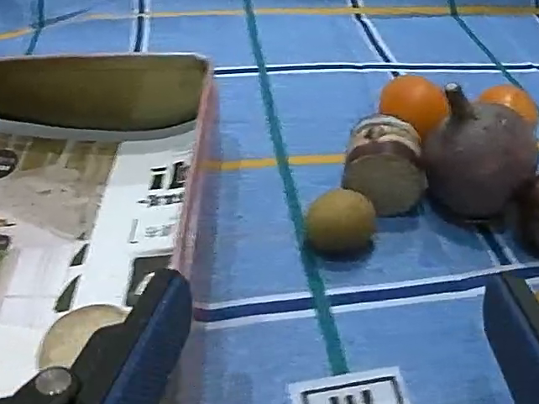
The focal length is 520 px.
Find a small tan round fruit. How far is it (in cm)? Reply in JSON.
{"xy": [340, 218], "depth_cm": 19.2}
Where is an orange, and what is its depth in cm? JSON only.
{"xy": [410, 97], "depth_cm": 24.5}
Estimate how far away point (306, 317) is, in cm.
17.6
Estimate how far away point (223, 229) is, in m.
0.206
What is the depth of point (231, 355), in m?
0.162
